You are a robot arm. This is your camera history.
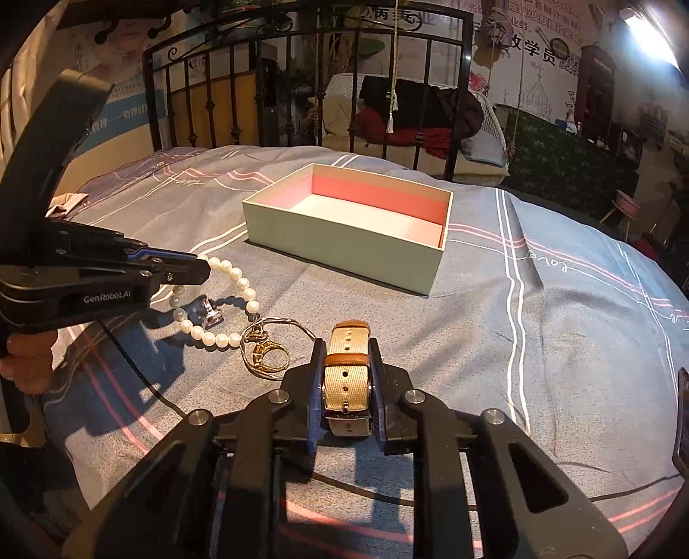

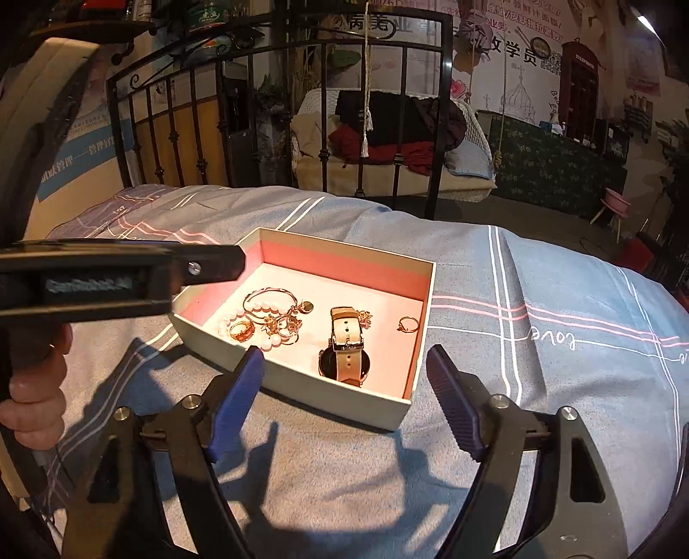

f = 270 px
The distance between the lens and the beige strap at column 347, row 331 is 0.17 m.
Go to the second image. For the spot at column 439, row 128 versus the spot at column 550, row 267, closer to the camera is the spot at column 550, row 267.
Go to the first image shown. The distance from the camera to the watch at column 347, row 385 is 0.09 m.
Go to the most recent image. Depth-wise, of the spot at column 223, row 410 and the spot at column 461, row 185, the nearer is the spot at column 223, row 410.
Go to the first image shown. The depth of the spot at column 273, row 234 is 0.26 m.
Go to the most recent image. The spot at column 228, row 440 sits 0.06 m from the camera.
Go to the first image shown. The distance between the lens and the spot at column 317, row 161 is 0.45 m.
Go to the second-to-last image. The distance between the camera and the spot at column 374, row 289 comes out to 0.23 m.
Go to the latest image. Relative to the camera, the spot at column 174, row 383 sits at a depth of 0.17 m.
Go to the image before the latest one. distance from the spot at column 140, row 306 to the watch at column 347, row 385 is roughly 0.10 m
